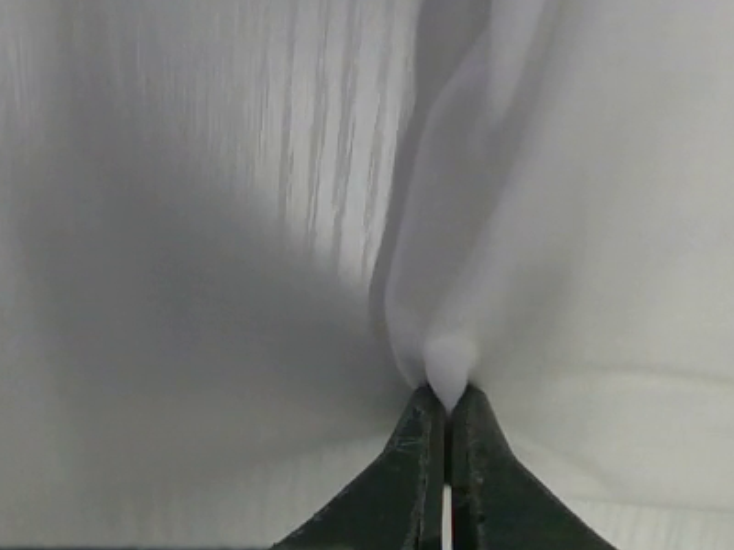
1. Range to pixel 349,365?
about 13.9cm
2. is the camera less than 5.6cm away from pixel 408,327
no
3. What depth would a depth sensor at the camera report for pixel 657,101?
about 14.0cm
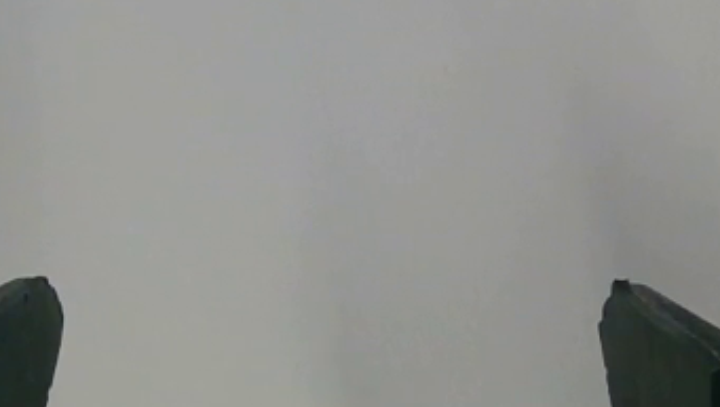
4. Range to pixel 127,152?
about 39.6cm
5. is the camera less than 90cm away from pixel 167,211
yes
6. What depth would a depth sensor at the camera report for pixel 3,195?
about 42.3cm
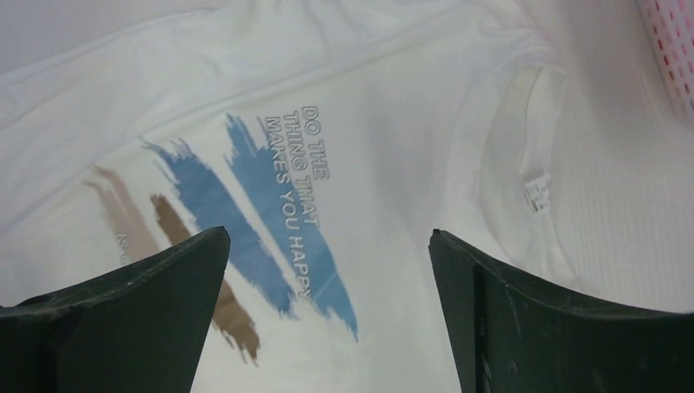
7. Range to pixel 436,310?
about 27.4cm
8. is the camera less than 20cm away from pixel 176,150
no
9. What depth would a depth sensor at the camera report for pixel 263,120?
about 30.0cm
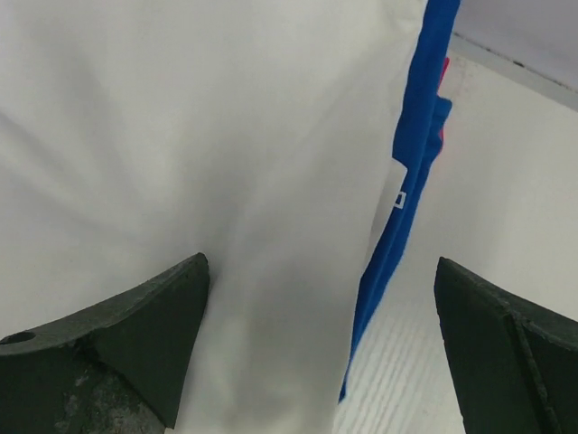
10. Range to pixel 523,33?
about 18.9cm
11. is the camera less than 31cm away from pixel 155,95
yes
12. What depth would a depth sensor at the camera report for pixel 530,365?
about 7.6cm
